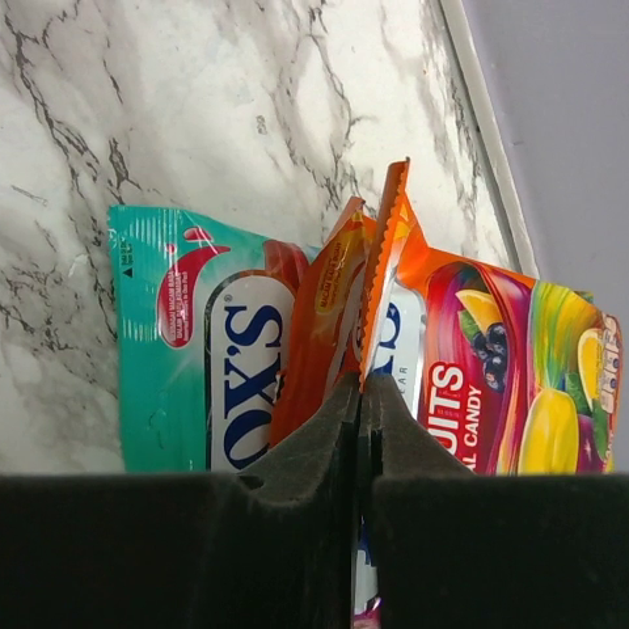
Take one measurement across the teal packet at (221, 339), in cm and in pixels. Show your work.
Real size ≈ 5.3 cm
Endpoints: (118, 339), (288, 339)
Size in pixels = 288 - 118 = 170 px
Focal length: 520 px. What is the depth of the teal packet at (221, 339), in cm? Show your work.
Depth = focal length · real size / size in pixels = 520 · 5.3 / 170 = 16.2 cm
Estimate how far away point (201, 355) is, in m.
0.168
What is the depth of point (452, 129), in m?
0.299
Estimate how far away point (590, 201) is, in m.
0.331
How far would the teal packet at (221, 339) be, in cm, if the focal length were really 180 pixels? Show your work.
Depth = focal length · real size / size in pixels = 180 · 5.3 / 170 = 5.6 cm
